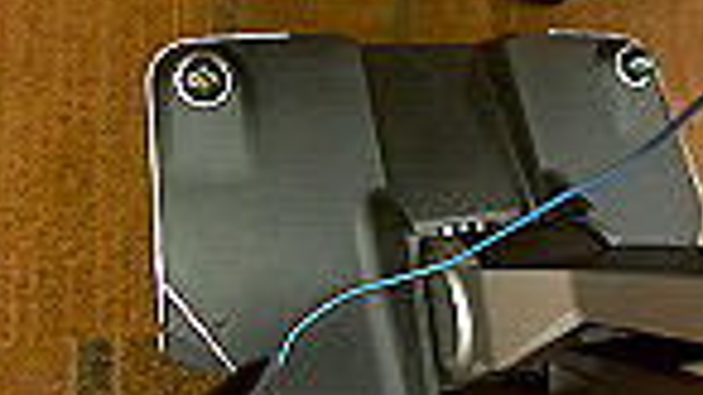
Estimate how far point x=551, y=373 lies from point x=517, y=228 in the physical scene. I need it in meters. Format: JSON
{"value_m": 0.131}
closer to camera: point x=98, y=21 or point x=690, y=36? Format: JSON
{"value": "point x=98, y=21"}
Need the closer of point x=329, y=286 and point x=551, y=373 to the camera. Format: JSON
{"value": "point x=551, y=373"}
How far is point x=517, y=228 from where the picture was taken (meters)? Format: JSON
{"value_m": 0.418}
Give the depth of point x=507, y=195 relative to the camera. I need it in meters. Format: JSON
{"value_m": 0.508}
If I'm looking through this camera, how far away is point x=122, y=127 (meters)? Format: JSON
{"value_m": 0.673}
